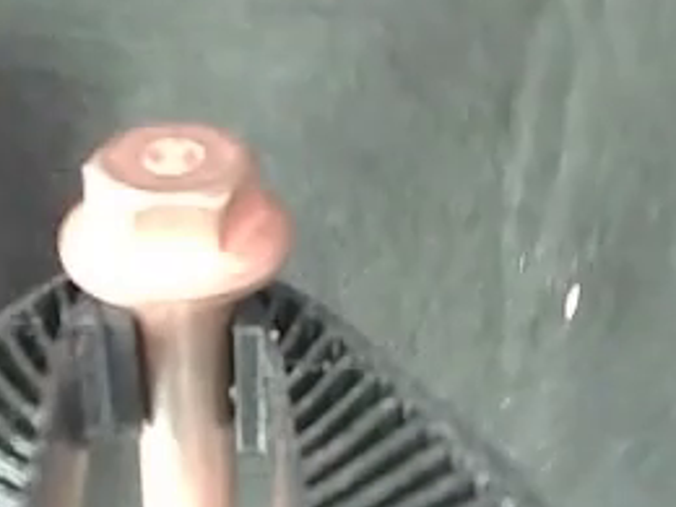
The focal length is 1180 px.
- farther of the point at (x=471, y=115) and the copper bolt at (x=175, y=219): point at (x=471, y=115)
- farther of the point at (x=646, y=144) and the point at (x=3, y=266): point at (x=3, y=266)
- the point at (x=547, y=453) camera range (inches): 8.0
- distance from camera to the point at (x=352, y=274) (inches): 8.0
- distance the copper bolt at (x=175, y=219) to the point at (x=352, y=274) (inches): 3.4
- depth reading for the point at (x=643, y=451) (inches): 7.9
